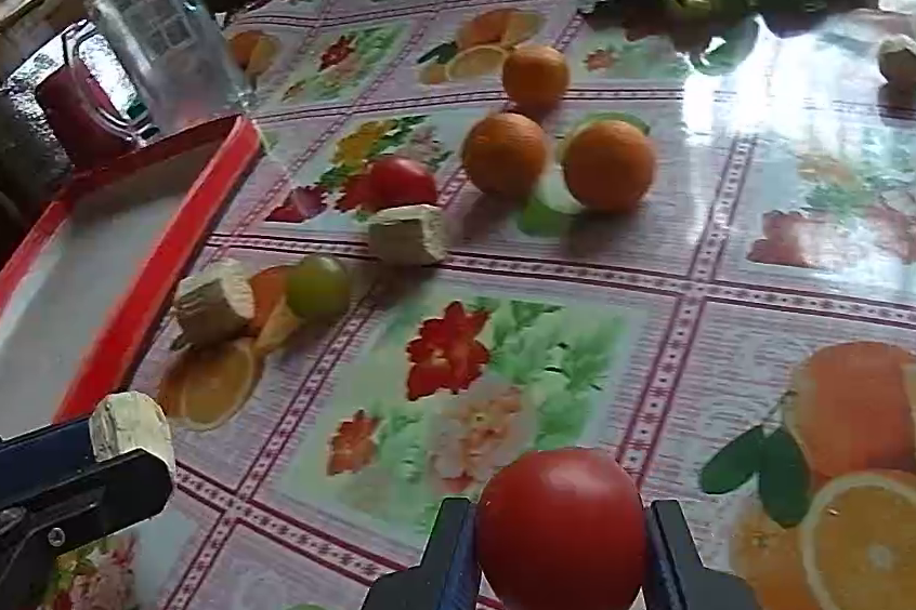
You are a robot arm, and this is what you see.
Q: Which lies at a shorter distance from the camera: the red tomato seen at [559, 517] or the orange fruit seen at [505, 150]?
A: The red tomato
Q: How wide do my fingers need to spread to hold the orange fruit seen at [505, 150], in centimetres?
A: 3.5 centimetres
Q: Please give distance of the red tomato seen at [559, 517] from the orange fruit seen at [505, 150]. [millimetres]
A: 190 millimetres
